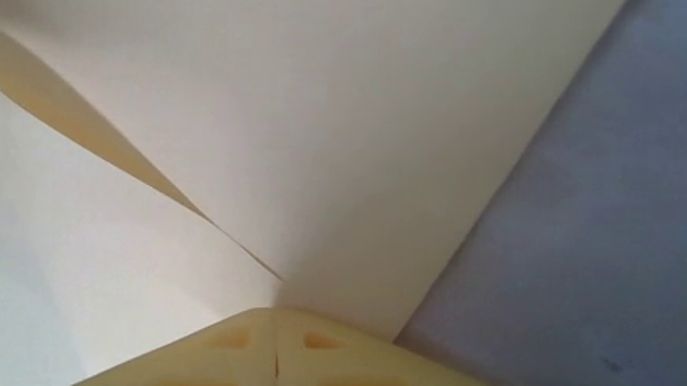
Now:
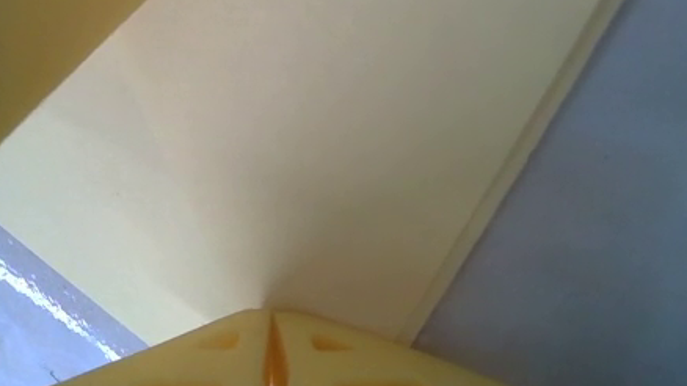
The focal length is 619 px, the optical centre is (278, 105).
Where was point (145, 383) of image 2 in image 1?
on the gripper
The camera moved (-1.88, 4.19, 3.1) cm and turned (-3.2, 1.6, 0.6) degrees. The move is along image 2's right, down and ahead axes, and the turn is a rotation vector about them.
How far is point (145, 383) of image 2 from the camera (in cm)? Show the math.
In image 1: it moves with the camera, so can't triangulate
Depth by eye ≈ 6.9 cm
